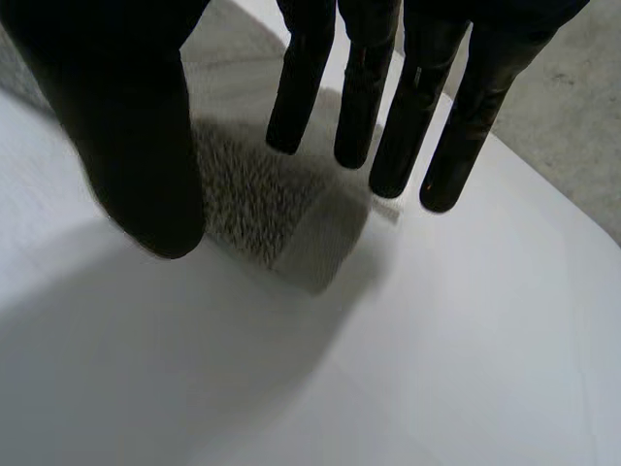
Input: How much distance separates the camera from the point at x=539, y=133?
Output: ~552 millimeters
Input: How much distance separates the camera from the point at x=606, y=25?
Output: ~473 millimeters
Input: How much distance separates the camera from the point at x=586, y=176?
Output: ~546 millimeters
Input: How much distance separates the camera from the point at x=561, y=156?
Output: ~551 millimeters
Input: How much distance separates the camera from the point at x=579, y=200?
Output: ~563 millimeters
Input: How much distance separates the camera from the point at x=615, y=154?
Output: ~520 millimeters
